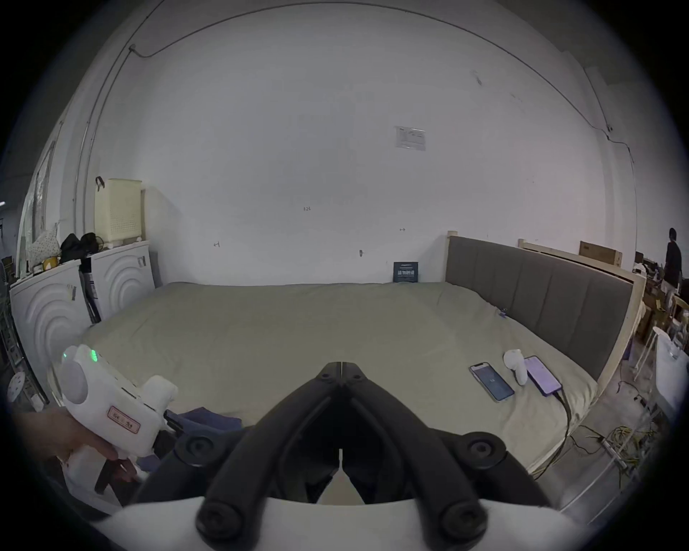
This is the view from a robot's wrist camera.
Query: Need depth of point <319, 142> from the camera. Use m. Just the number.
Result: 1.093
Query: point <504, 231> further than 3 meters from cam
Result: No.
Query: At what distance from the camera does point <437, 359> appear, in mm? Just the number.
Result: 516
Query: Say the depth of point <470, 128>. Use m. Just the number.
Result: 1.098
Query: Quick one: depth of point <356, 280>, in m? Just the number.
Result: 1.332
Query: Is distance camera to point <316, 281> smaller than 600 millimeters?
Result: No.
